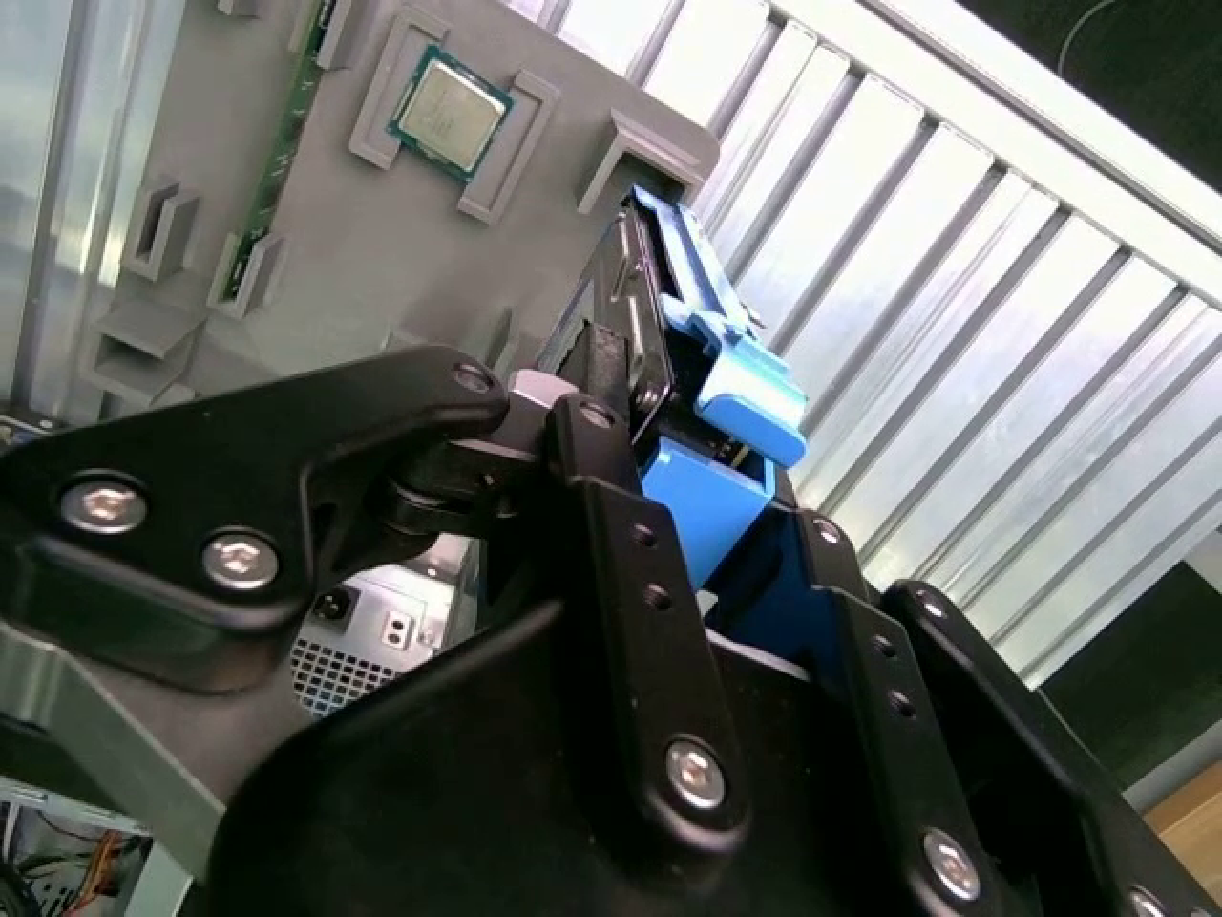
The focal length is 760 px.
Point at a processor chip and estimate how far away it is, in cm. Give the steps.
Pixel: (451, 113)
Edges: (407, 90), (492, 136)
Apparent size = √((492 − 407)² + (136 − 90)²) = 97 px
Real size ≈ 3.6 cm
Depth = focal length × real size / apparent size = 760 × 3.6 / 97 = 28.2 cm
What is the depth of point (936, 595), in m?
0.121
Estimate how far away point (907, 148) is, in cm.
32.5
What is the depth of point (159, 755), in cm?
6.0
